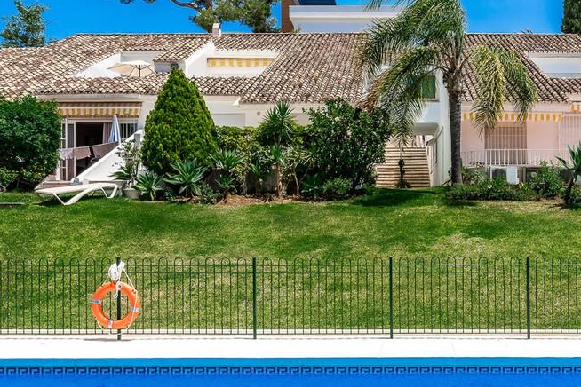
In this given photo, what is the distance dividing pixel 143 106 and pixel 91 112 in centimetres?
210

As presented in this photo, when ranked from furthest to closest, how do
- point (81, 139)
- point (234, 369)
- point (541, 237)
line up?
1. point (81, 139)
2. point (541, 237)
3. point (234, 369)

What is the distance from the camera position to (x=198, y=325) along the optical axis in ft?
50.3

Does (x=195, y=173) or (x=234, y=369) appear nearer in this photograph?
(x=234, y=369)

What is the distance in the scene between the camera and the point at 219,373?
1259 centimetres

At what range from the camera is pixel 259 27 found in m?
51.8

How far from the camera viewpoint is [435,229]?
65.6 ft

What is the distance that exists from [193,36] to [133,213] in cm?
2396

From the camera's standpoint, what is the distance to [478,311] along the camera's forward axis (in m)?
14.5

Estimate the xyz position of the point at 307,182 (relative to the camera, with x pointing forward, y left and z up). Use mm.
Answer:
(23958, -581, 360)

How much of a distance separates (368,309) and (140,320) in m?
4.72

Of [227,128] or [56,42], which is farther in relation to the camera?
[56,42]

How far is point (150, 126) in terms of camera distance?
2465cm

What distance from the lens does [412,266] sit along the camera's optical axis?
17678mm

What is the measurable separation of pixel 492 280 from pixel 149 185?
1186cm

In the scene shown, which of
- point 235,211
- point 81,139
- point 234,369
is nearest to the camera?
point 234,369

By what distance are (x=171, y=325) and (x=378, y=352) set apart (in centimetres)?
485

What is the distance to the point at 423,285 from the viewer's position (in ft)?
49.7

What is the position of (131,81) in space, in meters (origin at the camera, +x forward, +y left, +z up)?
(32.75, 6.84, 4.88)

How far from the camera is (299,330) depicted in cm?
1460

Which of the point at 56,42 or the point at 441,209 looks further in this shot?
the point at 56,42

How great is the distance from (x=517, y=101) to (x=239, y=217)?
995cm

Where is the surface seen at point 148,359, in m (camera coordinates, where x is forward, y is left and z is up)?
(12.66, 2.38, -2.82)
